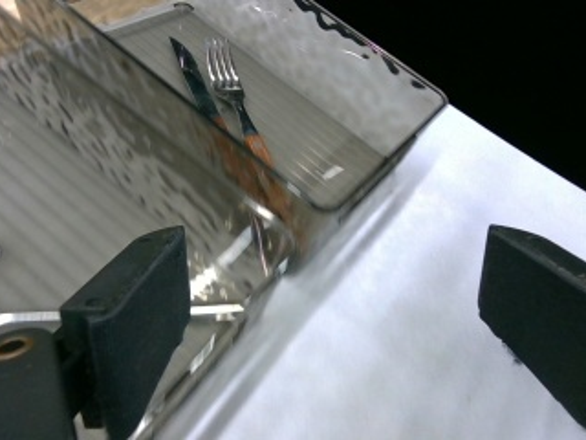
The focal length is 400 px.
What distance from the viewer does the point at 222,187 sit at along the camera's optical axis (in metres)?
0.188

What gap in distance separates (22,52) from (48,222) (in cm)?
9.6

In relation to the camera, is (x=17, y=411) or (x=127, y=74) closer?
(x=17, y=411)

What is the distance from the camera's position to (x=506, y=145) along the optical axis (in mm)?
392

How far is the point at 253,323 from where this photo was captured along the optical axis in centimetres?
23.0

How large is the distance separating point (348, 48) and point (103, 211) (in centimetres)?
21.0

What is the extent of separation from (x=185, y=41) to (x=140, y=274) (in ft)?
1.088

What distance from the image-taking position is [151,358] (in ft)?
0.257

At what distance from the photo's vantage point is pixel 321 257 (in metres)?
0.266

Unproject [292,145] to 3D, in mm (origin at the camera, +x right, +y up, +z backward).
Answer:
(-1, 59, -316)

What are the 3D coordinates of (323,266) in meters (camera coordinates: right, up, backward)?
(0.020, -0.031, -0.263)

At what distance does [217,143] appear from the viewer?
0.686 feet

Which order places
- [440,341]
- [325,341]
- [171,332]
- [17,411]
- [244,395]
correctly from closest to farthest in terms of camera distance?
[17,411], [171,332], [244,395], [325,341], [440,341]

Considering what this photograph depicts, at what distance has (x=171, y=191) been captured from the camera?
0.730ft

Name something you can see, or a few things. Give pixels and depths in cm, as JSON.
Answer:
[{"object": "knife", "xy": [193, 72], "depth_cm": 33.2}, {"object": "fork", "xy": [231, 85], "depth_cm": 33.4}]

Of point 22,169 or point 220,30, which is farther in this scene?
point 220,30

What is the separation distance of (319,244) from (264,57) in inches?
7.79

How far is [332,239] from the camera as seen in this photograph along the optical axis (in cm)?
27.6
